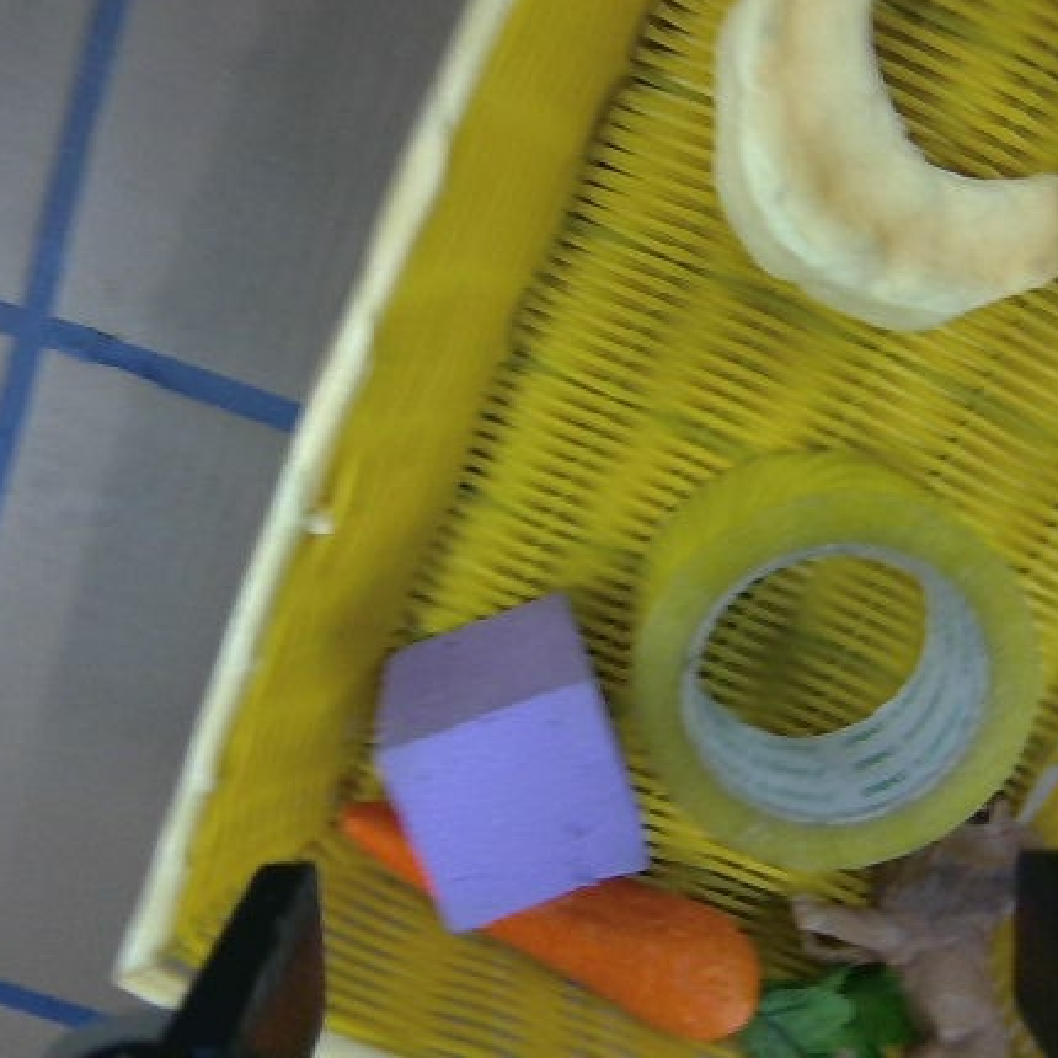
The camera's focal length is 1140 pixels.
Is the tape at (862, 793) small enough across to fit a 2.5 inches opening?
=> no
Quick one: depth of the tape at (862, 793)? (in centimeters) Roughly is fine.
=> ~33 centimeters
